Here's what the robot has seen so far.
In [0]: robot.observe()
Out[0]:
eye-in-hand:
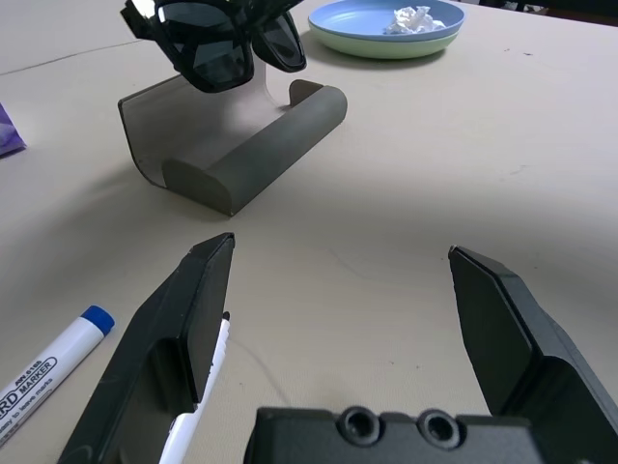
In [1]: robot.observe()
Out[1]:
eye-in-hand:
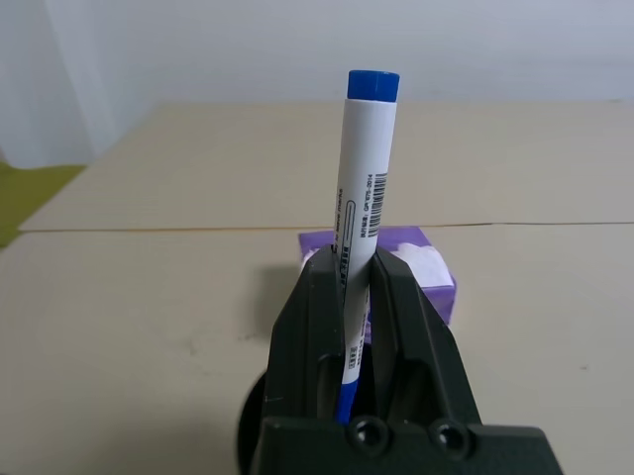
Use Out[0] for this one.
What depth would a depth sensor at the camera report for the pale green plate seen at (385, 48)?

about 42.2 centimeters

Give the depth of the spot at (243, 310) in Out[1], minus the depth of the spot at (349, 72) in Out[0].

-5.7 centimeters

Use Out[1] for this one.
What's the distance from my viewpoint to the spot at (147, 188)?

about 54.3 centimeters

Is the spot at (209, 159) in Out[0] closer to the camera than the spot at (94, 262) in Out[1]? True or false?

true

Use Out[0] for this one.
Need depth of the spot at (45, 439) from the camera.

about 14.7 centimeters

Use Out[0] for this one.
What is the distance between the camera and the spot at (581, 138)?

about 31.7 centimeters

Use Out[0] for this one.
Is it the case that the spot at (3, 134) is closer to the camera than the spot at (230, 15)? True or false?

false

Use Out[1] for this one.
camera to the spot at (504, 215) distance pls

about 49.1 centimeters

